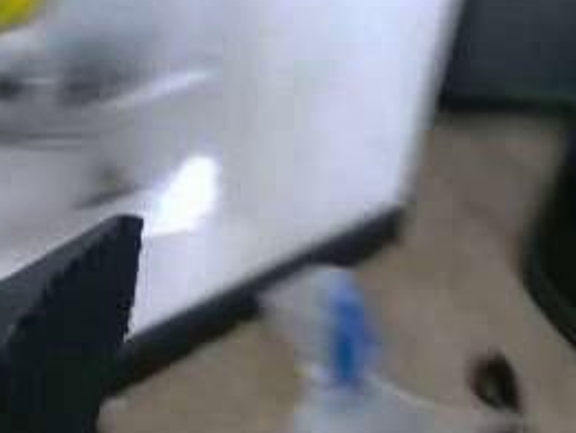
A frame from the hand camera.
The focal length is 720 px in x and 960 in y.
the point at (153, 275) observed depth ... 649 millimeters
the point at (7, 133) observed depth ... 434 millimeters
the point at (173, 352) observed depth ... 710 millimeters
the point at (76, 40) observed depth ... 425 millimeters
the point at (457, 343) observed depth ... 802 millimeters
